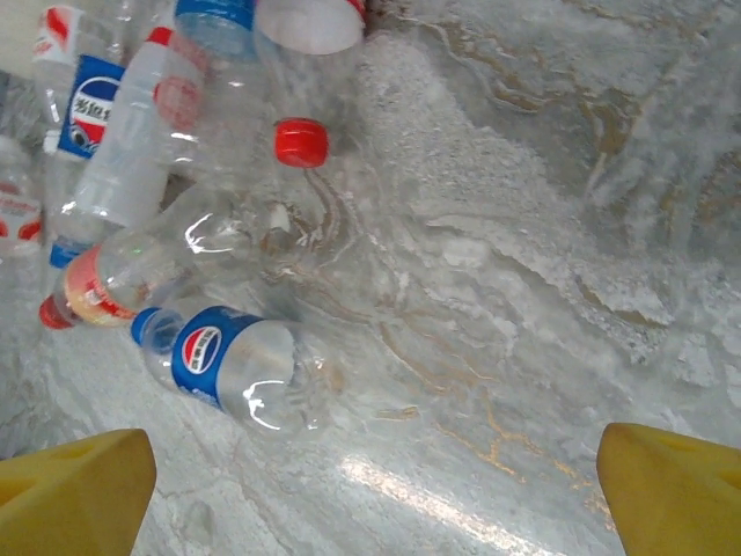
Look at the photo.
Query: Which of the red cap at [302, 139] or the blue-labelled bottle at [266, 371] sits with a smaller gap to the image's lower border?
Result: The blue-labelled bottle.
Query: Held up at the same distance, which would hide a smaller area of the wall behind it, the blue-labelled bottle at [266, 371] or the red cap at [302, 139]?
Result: The red cap.
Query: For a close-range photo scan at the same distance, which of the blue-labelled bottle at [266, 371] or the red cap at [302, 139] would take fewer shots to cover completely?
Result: The red cap.
